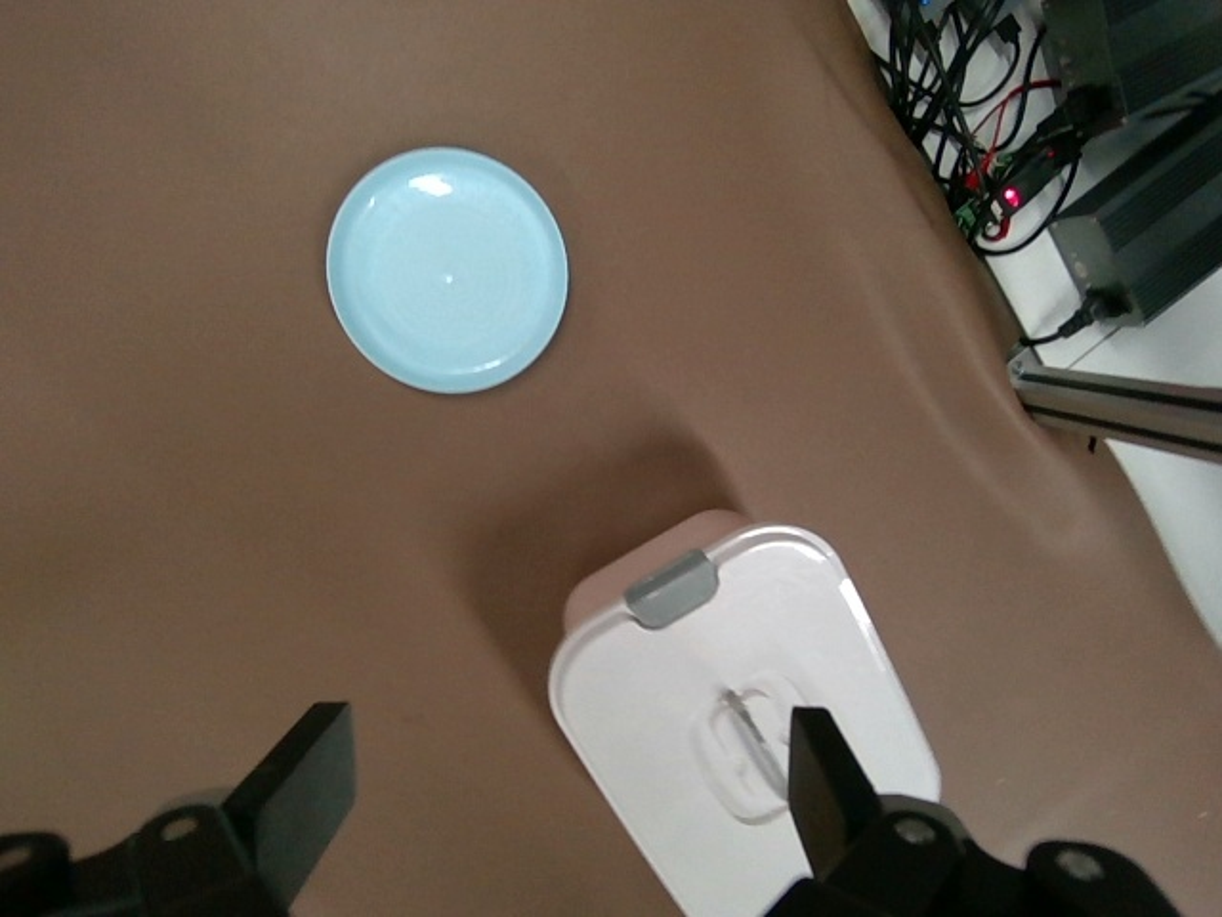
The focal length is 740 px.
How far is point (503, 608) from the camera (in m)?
0.668
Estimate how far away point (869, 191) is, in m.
0.645
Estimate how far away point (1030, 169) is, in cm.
65.4
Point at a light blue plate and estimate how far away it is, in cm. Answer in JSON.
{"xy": [447, 266], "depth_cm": 59.0}
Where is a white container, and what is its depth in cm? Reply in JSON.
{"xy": [676, 682], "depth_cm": 54.1}
